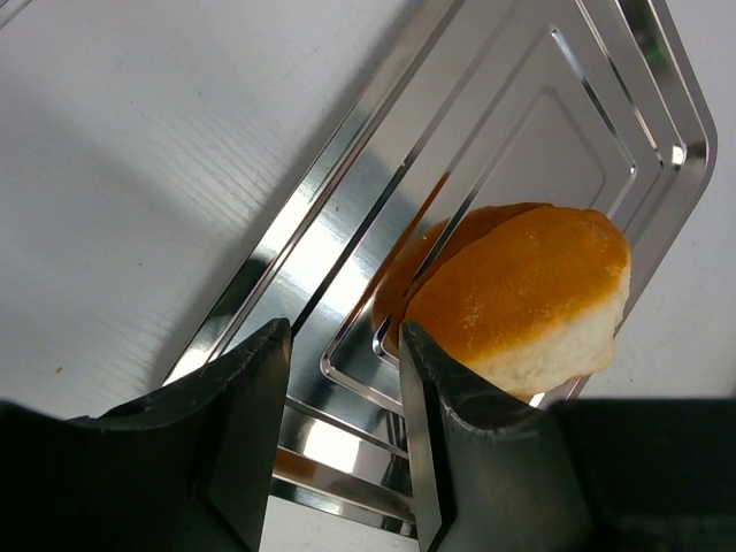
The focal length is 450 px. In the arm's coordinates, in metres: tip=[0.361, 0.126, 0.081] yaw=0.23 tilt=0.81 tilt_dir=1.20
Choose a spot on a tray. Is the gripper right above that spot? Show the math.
Tray: pixel (560, 102)
Where the gripper would land: (273, 285)
Gap right in the image ≈ 0.178 m
Gap up in the image ≈ 0.089 m
Image right, in the arm's axes = (cos(yaw), sin(yaw)) = (cos(0.23), sin(0.23)) = (0.974, 0.228)
Image up, in the arm's axes = (-sin(yaw), cos(yaw)) = (-0.228, 0.974)
Move = gap right × image right + gap up × image up = 0.178 × (0.974, 0.228) + 0.089 × (-0.228, 0.974) = (0.153, 0.127) m
Target = tip + move = (0.361, 0.126) + (0.153, 0.127) = (0.514, 0.253) m
Length of the move = √(0.153² + 0.127²) = 0.199 m
Lined up (within 0.02 m)? 0.199 ≥ 0.02, so no
